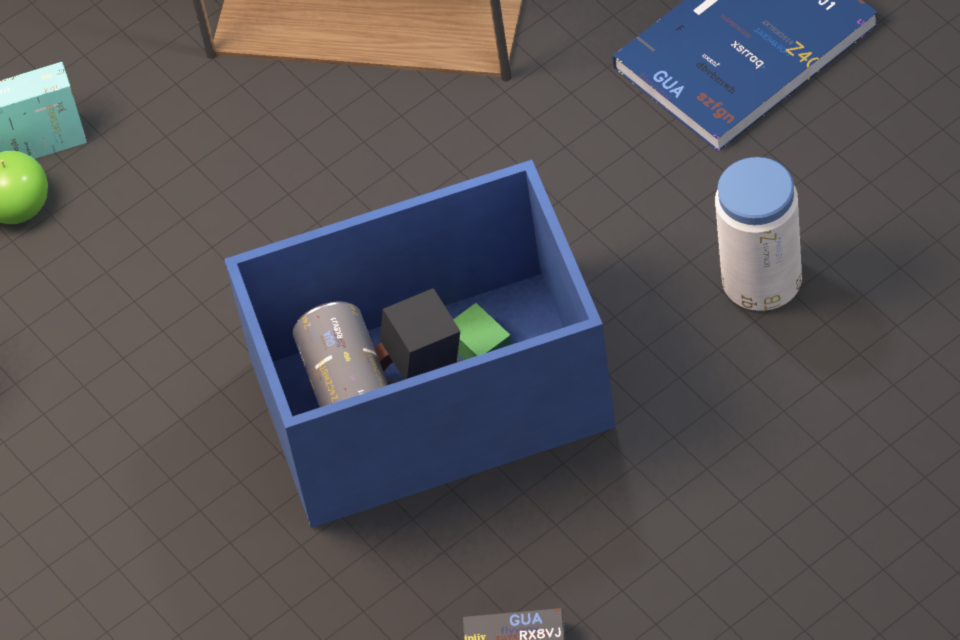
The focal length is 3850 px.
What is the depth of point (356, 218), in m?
3.559
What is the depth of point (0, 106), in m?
3.776
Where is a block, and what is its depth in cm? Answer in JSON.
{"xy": [479, 333], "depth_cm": 363.4}
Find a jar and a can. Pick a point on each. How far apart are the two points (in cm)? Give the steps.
Jar: at (758, 234), depth ≈ 355.4 cm
Can: at (337, 352), depth ≈ 352.9 cm
Gap in the image plane ≈ 40.2 cm
Depth gap = 355.4 - 352.9 = 2.5 cm
Total distance = √(gap in the image plane² + depth gap²) = √(40.2² + 2.5²) = 40.3 cm
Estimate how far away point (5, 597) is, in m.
3.562
